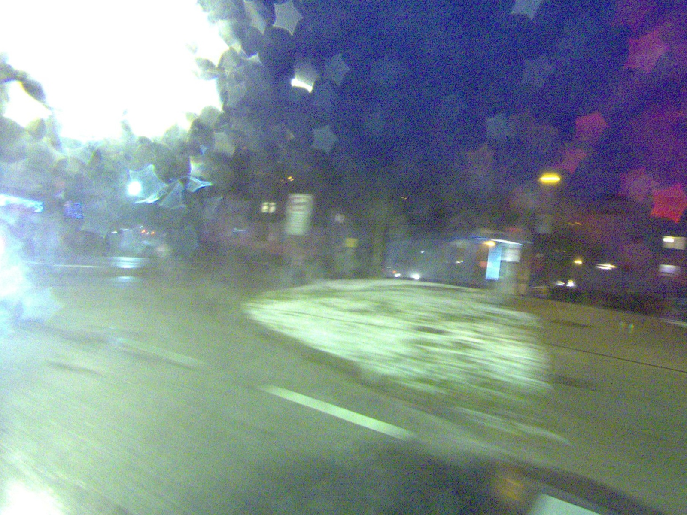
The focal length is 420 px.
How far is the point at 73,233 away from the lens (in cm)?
3588

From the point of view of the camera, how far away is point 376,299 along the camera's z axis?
1508 centimetres

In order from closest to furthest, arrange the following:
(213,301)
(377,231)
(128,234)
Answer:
(213,301), (377,231), (128,234)

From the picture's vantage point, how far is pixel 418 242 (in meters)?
25.0

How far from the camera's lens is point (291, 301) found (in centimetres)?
1424

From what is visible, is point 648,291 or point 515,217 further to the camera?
point 515,217

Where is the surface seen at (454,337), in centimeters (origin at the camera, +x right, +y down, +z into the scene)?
(230, 161, 866)

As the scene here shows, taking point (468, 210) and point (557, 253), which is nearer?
point (557, 253)

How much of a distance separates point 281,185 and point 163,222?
181 feet

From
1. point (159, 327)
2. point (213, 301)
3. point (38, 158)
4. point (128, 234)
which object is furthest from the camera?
point (128, 234)

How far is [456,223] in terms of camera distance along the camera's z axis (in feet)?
257

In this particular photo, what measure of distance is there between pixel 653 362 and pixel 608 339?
2170mm

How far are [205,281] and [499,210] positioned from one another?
6559 centimetres

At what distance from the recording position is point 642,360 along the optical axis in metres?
8.13

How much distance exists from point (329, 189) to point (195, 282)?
9353 mm

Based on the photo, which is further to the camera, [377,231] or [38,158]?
[38,158]

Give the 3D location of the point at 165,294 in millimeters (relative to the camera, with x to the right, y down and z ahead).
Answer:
(-6029, 1220, 14686)

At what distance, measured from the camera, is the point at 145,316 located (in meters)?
9.81

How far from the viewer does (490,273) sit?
17963 millimetres

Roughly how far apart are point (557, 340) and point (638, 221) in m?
41.3

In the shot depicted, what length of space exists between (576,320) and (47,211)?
3752 centimetres

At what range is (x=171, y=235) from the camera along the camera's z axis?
68.3 metres

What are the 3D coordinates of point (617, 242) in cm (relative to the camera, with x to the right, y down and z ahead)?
(2843, -154, 4262)
